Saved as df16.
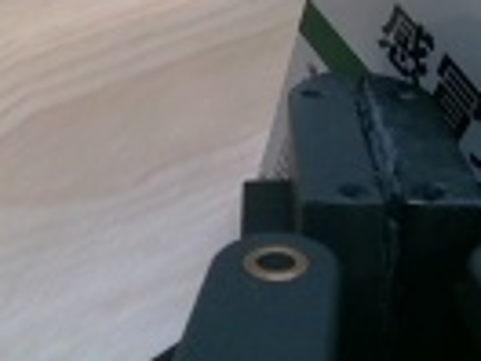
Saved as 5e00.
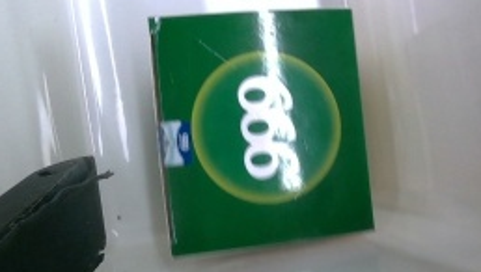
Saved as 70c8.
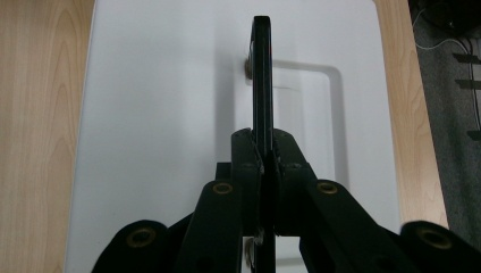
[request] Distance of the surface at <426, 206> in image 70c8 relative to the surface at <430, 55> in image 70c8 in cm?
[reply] 121.1 cm
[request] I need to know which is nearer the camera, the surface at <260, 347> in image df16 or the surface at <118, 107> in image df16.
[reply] the surface at <260, 347> in image df16
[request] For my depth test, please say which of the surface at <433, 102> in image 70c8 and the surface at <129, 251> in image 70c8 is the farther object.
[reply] the surface at <433, 102> in image 70c8
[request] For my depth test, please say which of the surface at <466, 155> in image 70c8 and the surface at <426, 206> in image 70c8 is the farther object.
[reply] the surface at <466, 155> in image 70c8
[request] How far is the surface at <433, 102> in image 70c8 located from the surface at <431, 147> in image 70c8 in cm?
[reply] 106.2 cm
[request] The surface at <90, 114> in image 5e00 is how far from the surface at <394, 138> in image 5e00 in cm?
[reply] 17.1 cm
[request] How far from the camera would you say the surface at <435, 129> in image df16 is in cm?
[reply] 8.9 cm
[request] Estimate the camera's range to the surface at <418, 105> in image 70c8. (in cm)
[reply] 35.2 cm
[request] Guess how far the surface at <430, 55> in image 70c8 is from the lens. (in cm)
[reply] 120.0 cm
